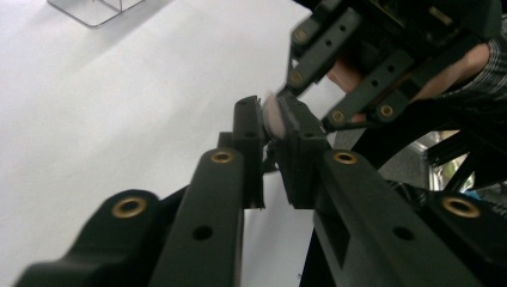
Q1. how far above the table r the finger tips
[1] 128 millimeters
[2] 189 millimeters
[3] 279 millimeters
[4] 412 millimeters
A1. [1]

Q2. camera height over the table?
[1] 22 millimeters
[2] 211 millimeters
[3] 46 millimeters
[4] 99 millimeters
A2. [2]

